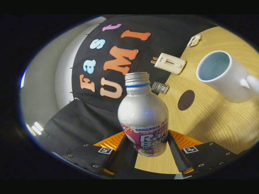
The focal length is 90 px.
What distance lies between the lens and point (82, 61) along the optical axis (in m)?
0.969

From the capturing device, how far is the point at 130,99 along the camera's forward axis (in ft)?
0.328

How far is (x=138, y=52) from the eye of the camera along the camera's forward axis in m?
0.769

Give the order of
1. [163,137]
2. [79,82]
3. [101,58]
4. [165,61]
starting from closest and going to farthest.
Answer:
[163,137] → [165,61] → [101,58] → [79,82]

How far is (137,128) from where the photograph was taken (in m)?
0.092

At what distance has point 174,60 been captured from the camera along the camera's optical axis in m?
0.430

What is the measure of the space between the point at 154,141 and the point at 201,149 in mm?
62

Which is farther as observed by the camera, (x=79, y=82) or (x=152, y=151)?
(x=79, y=82)

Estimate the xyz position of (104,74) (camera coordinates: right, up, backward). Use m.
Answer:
(-0.308, 0.309, -1.011)

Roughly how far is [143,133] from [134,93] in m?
0.053

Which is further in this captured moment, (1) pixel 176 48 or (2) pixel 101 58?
(2) pixel 101 58

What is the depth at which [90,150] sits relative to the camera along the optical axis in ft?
0.235

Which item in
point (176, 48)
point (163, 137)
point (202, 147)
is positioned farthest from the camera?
point (176, 48)

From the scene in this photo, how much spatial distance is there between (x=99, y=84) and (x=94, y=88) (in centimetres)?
12.5

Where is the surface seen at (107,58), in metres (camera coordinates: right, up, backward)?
(-0.265, 0.493, -0.878)

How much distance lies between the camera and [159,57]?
45.6 centimetres

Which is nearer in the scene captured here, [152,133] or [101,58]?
[152,133]

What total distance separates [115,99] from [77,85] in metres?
0.699

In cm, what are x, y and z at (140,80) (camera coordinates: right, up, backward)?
(1.1, 2.0, -9.4)

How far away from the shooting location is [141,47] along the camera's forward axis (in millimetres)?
727

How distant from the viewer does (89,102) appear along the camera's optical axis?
4.574 ft

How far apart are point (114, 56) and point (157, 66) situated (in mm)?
562

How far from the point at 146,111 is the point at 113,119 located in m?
1.253
